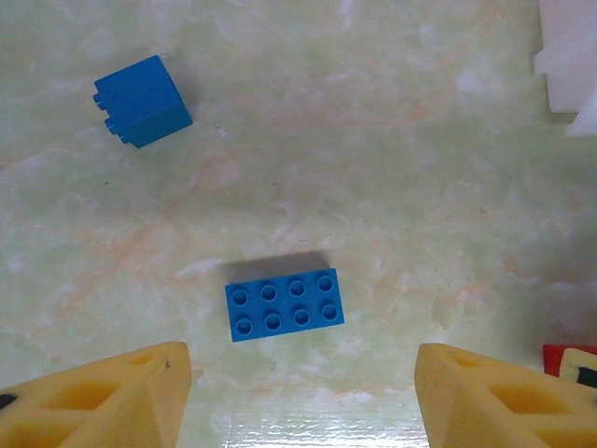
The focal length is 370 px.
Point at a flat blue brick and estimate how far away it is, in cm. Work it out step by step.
Location: (284, 304)
Edges: (229, 313), (339, 295)
Size in pixels = √((339 − 229)² + (313 − 295)²) = 111 px
Real size ≈ 6.3 cm
Distance from the camera = focal length × real size ÷ size in pixels = 370 × 6.3 ÷ 111 = 21.0 cm
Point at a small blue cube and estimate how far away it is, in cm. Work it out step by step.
Location: (143, 99)
Edges: (105, 120), (175, 87)
Size in pixels = √((175 − 105)² + (120 − 87)²) = 77 px
Real size ≈ 4.3 cm
Distance from the camera = focal length × real size ÷ size in pixels = 370 × 4.3 ÷ 77 = 20.7 cm
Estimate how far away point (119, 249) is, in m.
0.222
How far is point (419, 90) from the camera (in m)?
0.247
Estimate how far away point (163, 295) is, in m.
0.221
